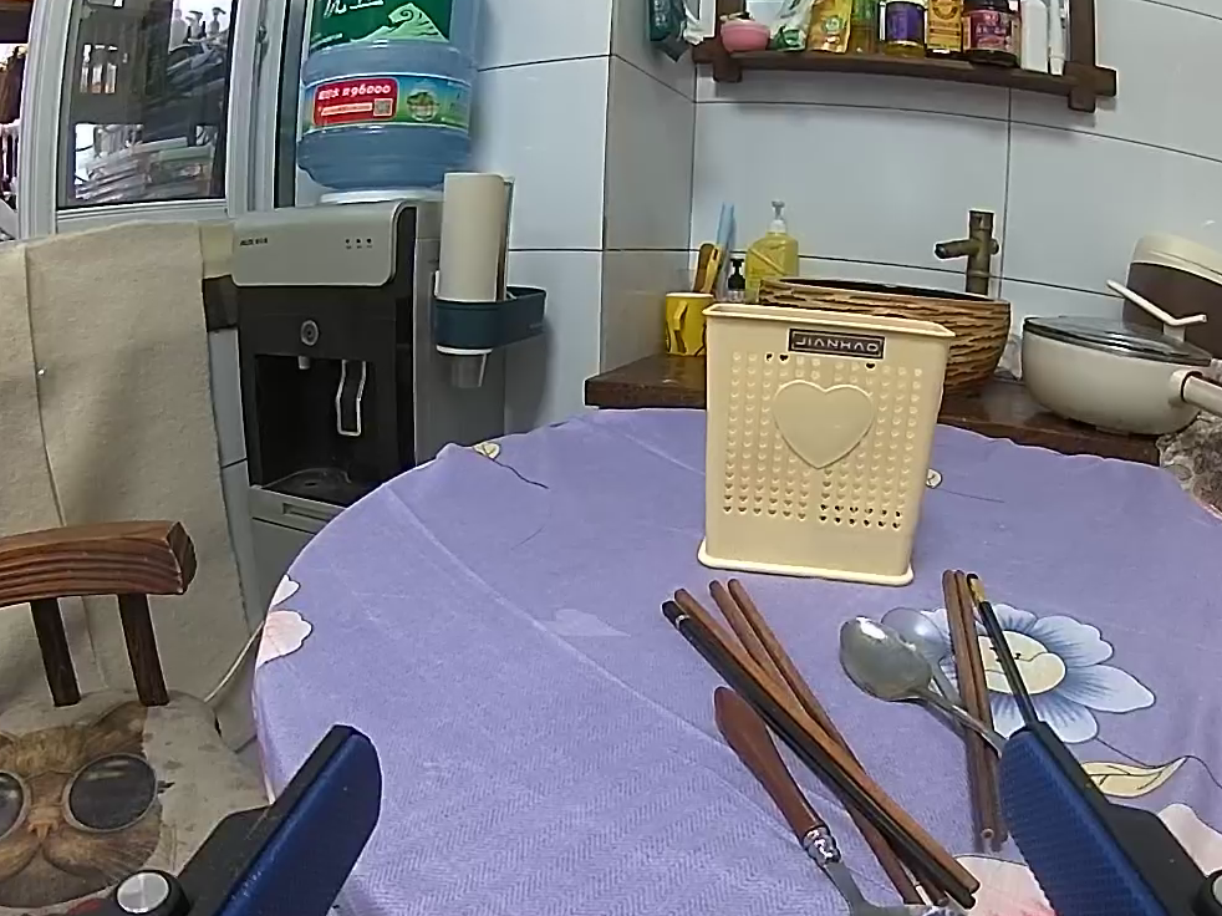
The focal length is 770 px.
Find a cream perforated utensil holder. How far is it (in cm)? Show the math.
Position in the image: (820, 403)
Edges: (805, 573), (830, 311)
Apparent size = √((830 - 805)² + (573 - 311)²) = 263 px
True size ≈ 15.8 cm
Depth = focal length · true size / apparent size = 770 · 15.8 / 263 = 46.3 cm
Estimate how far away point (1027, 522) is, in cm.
55.8
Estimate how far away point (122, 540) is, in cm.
41.6
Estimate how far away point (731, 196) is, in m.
1.376
